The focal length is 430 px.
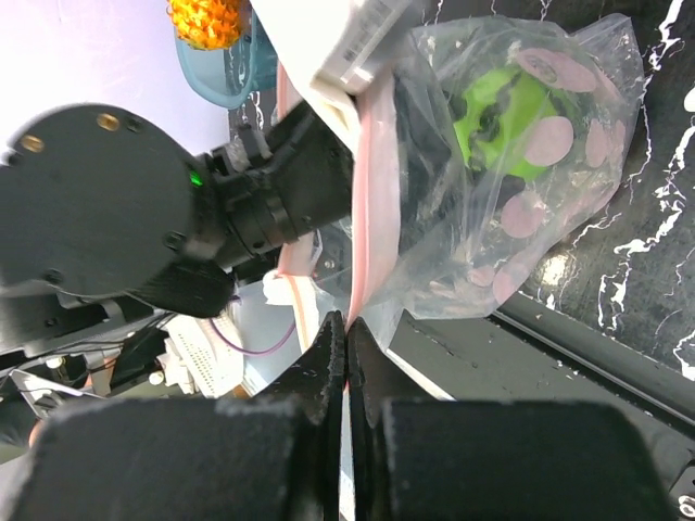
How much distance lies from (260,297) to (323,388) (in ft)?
2.581

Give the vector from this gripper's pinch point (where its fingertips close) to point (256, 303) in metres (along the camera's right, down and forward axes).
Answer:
(-0.192, 0.058, 0.717)

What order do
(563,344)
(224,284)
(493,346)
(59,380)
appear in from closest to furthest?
(224,284) → (563,344) → (493,346) → (59,380)

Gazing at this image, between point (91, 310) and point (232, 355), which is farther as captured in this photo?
point (232, 355)

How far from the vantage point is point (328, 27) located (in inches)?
4.63

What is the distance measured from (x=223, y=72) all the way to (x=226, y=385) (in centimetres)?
70.3

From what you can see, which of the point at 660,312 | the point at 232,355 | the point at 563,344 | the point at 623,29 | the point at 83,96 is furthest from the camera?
the point at 232,355

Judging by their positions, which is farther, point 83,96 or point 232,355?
point 232,355

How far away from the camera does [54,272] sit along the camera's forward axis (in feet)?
0.397

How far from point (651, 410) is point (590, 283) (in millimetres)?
108

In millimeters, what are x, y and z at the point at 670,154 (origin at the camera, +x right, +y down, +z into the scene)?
(207, -72, 273)

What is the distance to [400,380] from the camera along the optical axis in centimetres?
8.9

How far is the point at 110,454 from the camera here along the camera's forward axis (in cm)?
3.1

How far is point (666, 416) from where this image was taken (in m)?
0.322

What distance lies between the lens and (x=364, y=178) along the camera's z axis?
0.129 metres

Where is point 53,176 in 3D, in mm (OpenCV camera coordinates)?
(-85, -25, 119)

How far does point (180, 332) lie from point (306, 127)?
0.920 m

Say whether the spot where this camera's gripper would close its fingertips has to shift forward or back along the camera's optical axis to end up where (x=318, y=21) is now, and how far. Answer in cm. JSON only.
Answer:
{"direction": "back", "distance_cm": 3.0}

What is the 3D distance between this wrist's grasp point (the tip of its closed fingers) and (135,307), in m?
0.113

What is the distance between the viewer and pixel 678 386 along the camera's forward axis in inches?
12.22

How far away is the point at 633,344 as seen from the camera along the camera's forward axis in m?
0.323

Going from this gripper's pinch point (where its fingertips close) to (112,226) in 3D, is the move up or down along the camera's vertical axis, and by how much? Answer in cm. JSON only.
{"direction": "up", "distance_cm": 3.1}

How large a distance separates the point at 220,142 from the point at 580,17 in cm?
68.7

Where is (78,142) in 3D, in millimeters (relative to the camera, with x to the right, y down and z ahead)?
(-78, -35, 120)

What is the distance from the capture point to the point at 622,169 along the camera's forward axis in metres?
0.294

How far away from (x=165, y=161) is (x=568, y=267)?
0.323 metres
